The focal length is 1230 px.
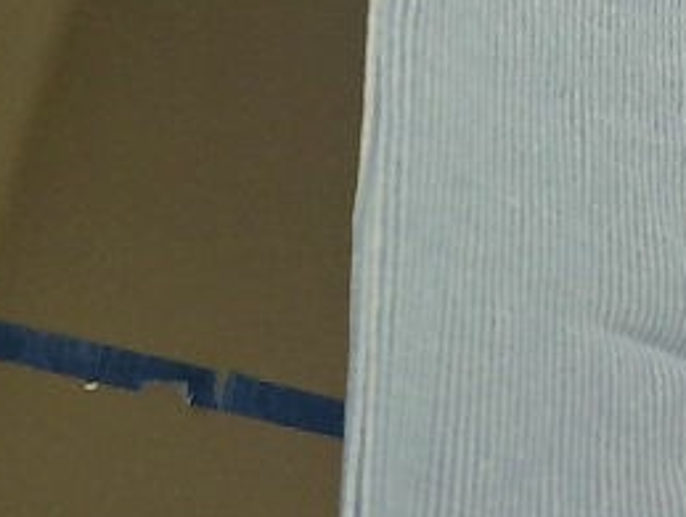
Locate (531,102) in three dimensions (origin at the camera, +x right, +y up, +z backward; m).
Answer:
(0.043, 0.036, -0.287)

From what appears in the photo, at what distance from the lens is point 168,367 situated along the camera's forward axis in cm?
31.5

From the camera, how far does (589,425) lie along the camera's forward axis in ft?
0.909

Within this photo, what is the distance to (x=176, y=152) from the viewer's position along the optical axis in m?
0.311

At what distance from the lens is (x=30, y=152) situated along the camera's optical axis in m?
0.307

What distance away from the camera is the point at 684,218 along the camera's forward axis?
0.955ft

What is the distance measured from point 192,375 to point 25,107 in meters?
0.080

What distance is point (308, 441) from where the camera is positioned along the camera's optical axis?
0.321 m

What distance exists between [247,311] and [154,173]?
4.2 cm

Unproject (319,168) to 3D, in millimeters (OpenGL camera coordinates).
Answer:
(-6, 23, -315)

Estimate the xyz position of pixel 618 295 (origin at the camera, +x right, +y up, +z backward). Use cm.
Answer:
(6.2, -0.8, -28.4)

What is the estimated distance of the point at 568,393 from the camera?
27.7 cm

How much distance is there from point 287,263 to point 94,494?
0.075 meters

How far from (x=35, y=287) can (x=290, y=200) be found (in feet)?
0.223

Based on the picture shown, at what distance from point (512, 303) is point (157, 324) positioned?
0.302ft

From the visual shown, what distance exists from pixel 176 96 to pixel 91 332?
6.3cm

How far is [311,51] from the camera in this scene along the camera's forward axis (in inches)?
12.30

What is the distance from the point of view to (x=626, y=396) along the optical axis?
0.917 ft
